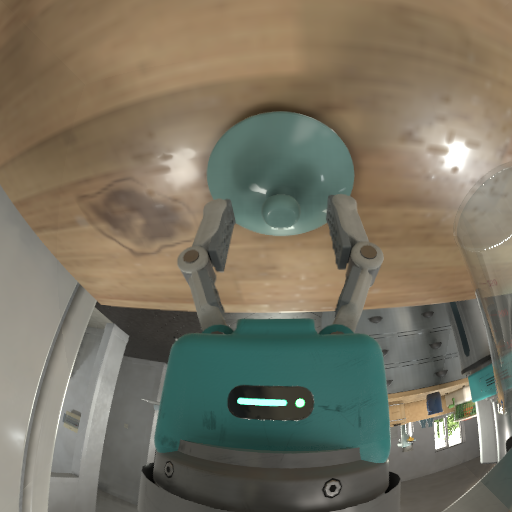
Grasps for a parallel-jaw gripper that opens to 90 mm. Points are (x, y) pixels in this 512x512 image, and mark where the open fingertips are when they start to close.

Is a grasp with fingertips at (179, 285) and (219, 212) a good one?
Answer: Yes

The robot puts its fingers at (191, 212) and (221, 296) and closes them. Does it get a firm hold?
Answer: Yes

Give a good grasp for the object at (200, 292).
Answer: [[163, 247], [252, 274]]

